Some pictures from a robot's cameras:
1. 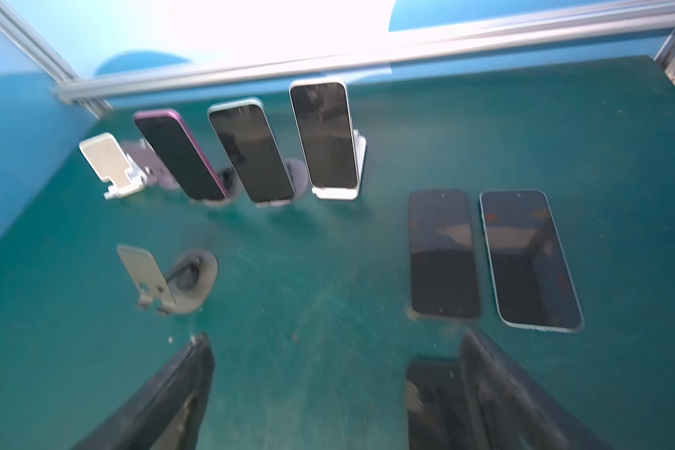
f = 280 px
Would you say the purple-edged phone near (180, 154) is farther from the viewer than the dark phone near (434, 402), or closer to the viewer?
Farther
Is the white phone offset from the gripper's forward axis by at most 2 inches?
Yes
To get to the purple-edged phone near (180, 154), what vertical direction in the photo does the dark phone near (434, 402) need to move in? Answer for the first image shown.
Up
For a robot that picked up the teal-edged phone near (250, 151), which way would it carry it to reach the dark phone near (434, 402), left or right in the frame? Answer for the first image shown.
Right
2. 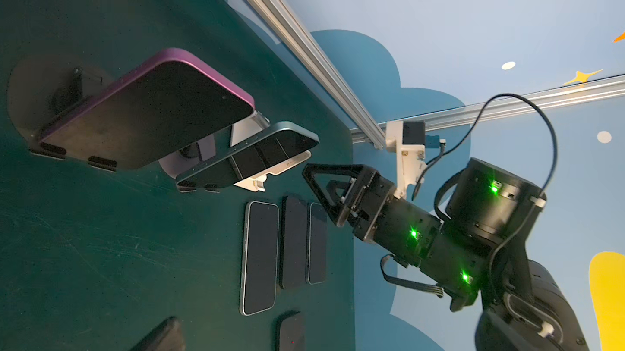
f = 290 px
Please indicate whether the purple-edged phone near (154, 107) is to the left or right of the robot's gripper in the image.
Left
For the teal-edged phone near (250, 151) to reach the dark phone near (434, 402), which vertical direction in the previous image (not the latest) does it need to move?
Down
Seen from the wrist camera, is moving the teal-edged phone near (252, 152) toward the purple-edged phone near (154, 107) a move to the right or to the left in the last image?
Left
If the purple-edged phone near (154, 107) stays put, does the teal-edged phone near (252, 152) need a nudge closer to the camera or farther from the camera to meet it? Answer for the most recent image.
Closer
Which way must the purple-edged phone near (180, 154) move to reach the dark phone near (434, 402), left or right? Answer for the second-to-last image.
Right
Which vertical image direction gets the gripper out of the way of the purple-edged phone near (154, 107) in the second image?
Down
